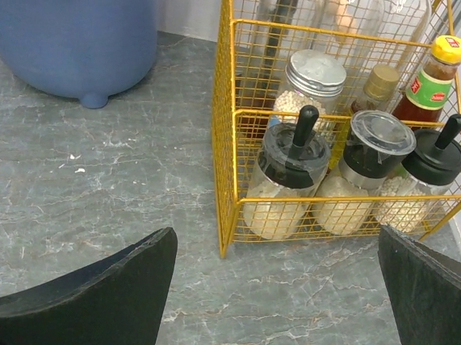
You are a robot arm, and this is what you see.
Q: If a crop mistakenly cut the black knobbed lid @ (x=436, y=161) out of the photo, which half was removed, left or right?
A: Right.
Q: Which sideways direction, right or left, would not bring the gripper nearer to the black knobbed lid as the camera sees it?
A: Left.
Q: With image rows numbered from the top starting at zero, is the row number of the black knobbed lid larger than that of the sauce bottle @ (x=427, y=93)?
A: Yes.
